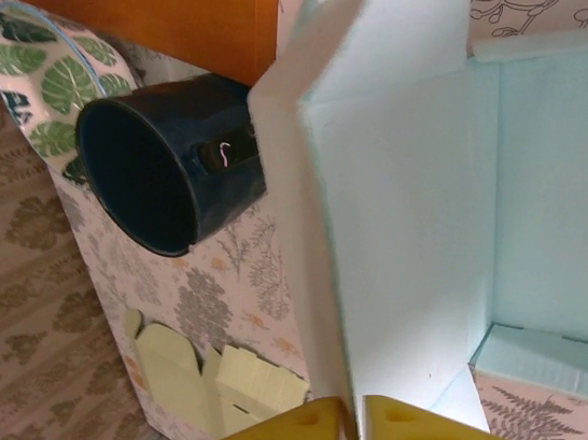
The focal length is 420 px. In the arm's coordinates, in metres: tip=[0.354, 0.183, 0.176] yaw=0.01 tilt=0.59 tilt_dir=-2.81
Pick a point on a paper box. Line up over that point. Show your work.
Paper box: at (481, 207)
Going straight down, the gripper lands at: (376, 384)
Offset right in the picture ≈ -0.009 m (as if seen from straight overhead; perspective puts the point's pixel right of the landing spot)
Offset up in the picture ≈ -0.007 m (as if seen from straight overhead; perspective puts the point's pixel above the landing spot)
Picture right, in the arm's axes = (cos(yaw), sin(yaw)) = (cos(0.01), sin(0.01)) = (1.000, 0.010)
Picture up, in the arm's axes = (-sin(yaw), cos(yaw)) = (-0.010, 1.000)
Move = offset right × picture right + offset up × picture up = -0.009 × (1.000, 0.010) + (-0.007) × (-0.010, 1.000) = (-0.009, -0.007) m
Target = tip + move = (0.354, 0.183) + (-0.009, -0.007) = (0.345, 0.176) m
Distance to move = √((-0.009)² + (-0.007)²) = 0.011 m
Already lined up (within 0.02 m)? 0.011 < 0.02, so yes
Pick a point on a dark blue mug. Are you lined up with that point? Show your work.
Dark blue mug: at (168, 151)
Going straight down, the gripper lands at: (376, 384)
Offset right in the picture ≈ -0.141 m
Offset up in the picture ≈ 0.013 m
Picture right, in the arm's axes = (cos(yaw), sin(yaw)) = (cos(0.01), sin(0.01)) = (1.000, 0.010)
Picture up, in the arm's axes = (-sin(yaw), cos(yaw)) = (-0.010, 1.000)
Move = offset right × picture right + offset up × picture up = -0.141 × (1.000, 0.010) + 0.013 × (-0.010, 1.000) = (-0.141, 0.012) m
Target = tip + move = (0.354, 0.183) + (-0.141, 0.012) = (0.213, 0.195) m
Distance to move = √((-0.141)² + 0.012²) = 0.142 m
Lined up (within 0.02 m)? 0.142 ≥ 0.02, so no
